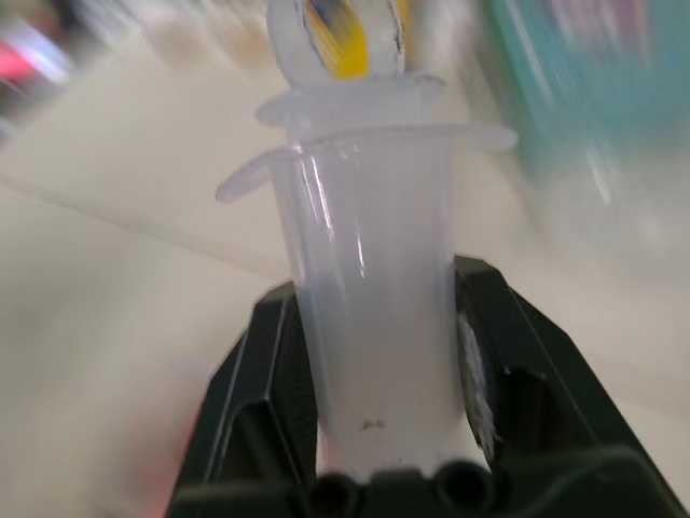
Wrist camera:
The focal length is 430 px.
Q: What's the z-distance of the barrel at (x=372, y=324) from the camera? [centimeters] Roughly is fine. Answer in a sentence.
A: The barrel at (x=372, y=324) sits about 8 centimeters away.
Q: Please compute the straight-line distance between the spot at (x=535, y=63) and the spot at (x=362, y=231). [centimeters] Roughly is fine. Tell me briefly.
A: Just about 24 centimeters.
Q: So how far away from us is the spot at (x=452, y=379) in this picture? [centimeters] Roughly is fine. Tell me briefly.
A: 8 centimeters.
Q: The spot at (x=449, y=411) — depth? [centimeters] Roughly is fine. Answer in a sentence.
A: It's 8 centimeters away.
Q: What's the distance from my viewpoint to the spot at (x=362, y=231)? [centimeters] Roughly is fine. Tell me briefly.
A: Maybe 8 centimeters.
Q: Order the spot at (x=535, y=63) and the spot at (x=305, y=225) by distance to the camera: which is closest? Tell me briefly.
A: Should be the spot at (x=305, y=225).
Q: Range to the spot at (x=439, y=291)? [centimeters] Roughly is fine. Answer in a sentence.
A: It's 8 centimeters away.
